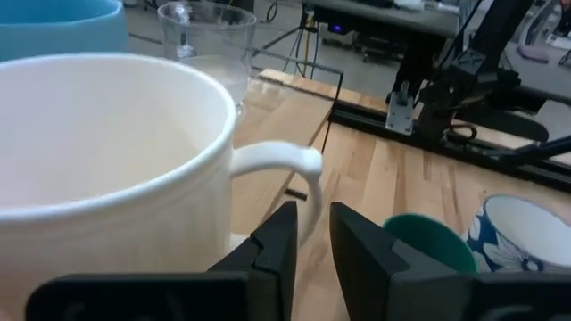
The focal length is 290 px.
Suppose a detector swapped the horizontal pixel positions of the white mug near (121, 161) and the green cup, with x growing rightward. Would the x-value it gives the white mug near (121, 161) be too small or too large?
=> too large
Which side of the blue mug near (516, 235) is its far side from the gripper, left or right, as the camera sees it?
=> right
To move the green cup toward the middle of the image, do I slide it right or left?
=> left
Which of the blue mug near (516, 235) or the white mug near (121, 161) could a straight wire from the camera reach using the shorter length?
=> the white mug
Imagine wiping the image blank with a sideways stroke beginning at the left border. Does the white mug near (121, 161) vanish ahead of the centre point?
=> yes
